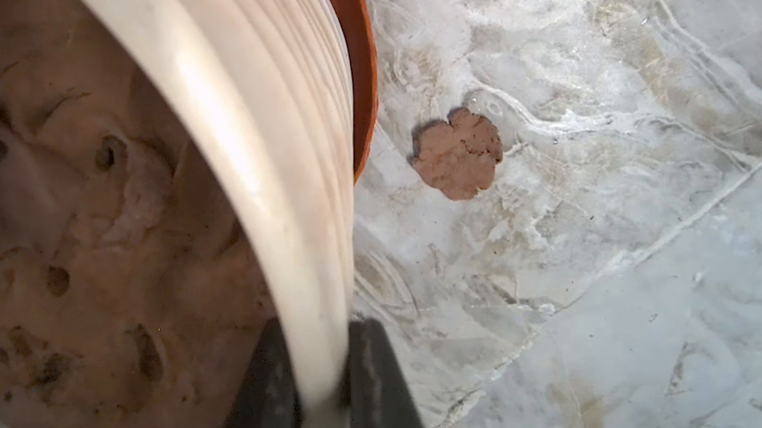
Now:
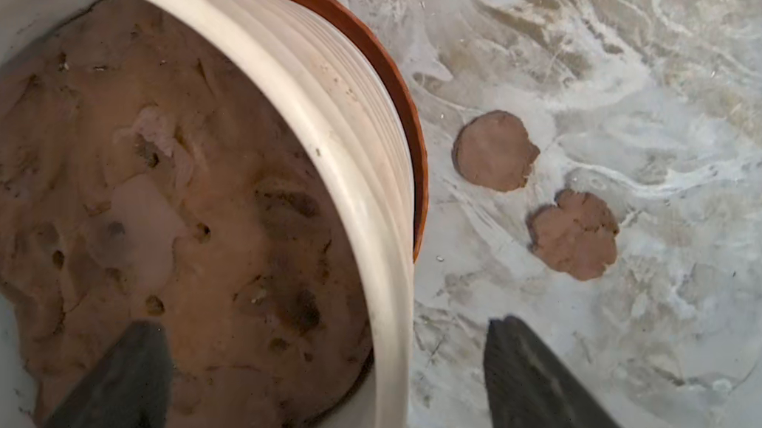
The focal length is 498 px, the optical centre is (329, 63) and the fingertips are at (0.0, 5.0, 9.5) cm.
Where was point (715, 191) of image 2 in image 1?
[603, 139]
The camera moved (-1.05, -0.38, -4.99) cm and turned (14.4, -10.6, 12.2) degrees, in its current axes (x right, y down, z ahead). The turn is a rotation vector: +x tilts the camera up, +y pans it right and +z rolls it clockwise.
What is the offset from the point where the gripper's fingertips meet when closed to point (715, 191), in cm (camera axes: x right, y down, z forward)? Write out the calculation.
In image 1: (603, 139)
Lens distortion: small
Without the rotation = (603, 139) rotated by (-14.4, 10.6, -12.2) degrees = (789, 210)
Disparity in x = 789 - 715 = 74 px
Pixels from centre = 789 - 329 = 460 px
Depth = (focal length * move right - pixels from centre * move ahead) / disparity = (498 * (-1.05) - 460 * (-4.99)) / 74 = (-522.9 - (-2295.4)) / 74 = 1772.5 / 74 = 24.0 cm
Right of the camera: about 18.7 cm
Down from the camera: about 5.8 cm
Offset = (right, down, depth) - fingertips = (18.7, 5.8, 24.0) - (0.0, 5.0, 9.5) = (18.7, 0.8, 14.5) cm
Between the fingers? no
